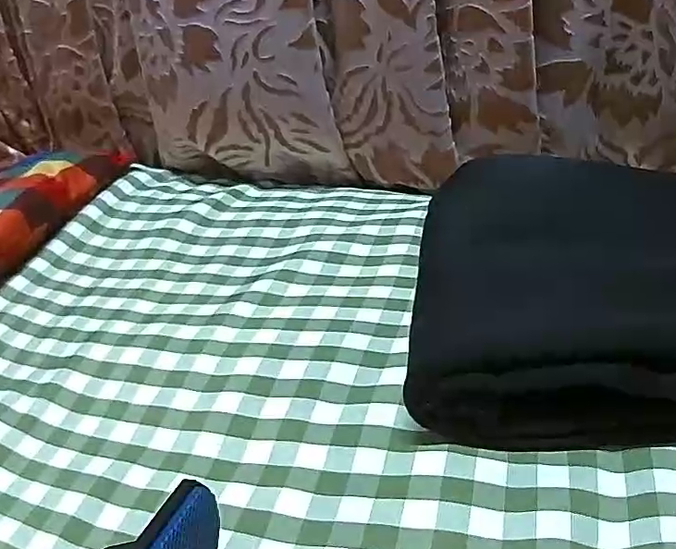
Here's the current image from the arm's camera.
Query: Find out if point column 357, row 197 is farther than 910 mm from the camera
Result: No.
Query: Of point column 458, row 104 and point column 161, row 494, which sits deeper in the scene?
Result: Point column 458, row 104.
Query: What's the range from the camera to point column 517, row 440 (millimetres)?
Result: 251 mm.
Query: Seen from the camera, which is farther off, point column 297, row 511 or point column 373, row 165?
Result: Point column 373, row 165.
Query: What's the depth of point column 18, row 12 in this frame (millimetres)?
Result: 526 mm.
